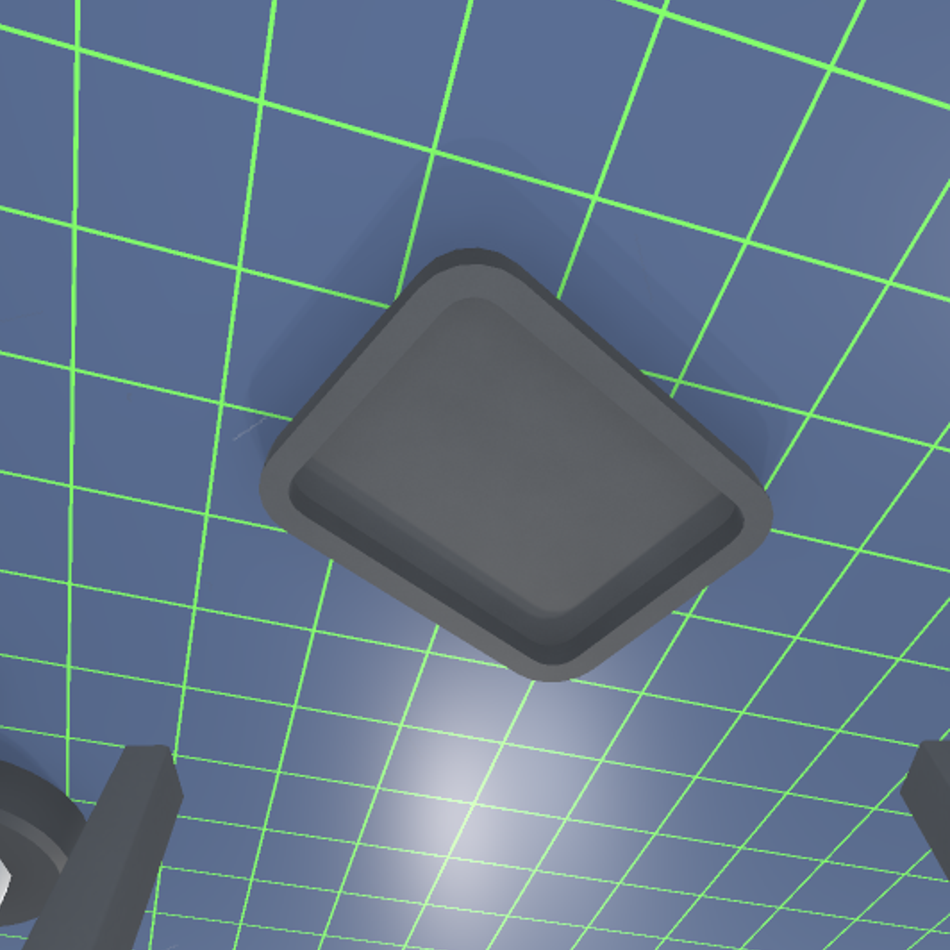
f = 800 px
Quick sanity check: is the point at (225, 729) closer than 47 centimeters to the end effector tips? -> yes
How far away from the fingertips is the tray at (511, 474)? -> 12.6 centimeters
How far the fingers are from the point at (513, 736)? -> 19.6 centimeters
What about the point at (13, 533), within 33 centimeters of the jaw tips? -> yes
